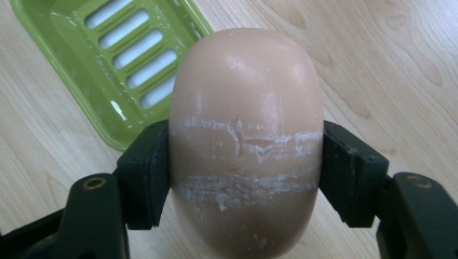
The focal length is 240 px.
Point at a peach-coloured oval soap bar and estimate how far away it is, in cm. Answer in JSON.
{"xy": [245, 126], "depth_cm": 7.4}
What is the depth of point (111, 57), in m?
0.164
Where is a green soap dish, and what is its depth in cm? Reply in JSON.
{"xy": [115, 43], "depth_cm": 16.4}
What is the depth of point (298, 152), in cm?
7.8
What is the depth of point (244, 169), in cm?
7.6
